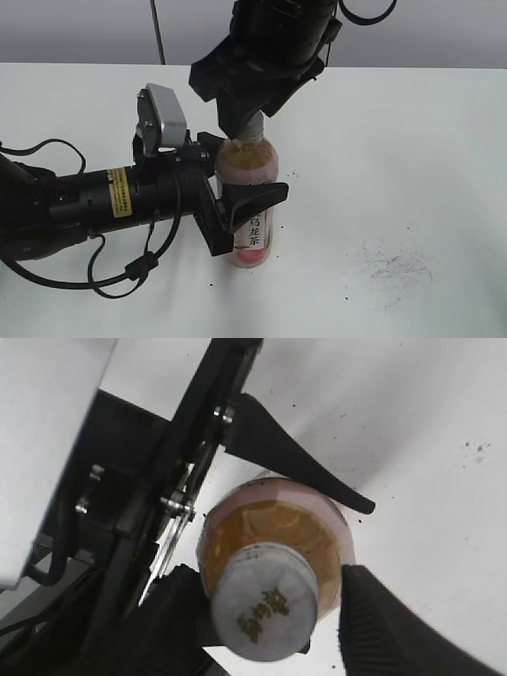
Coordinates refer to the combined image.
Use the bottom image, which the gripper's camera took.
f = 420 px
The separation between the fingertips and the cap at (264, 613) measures 0.013 meters.
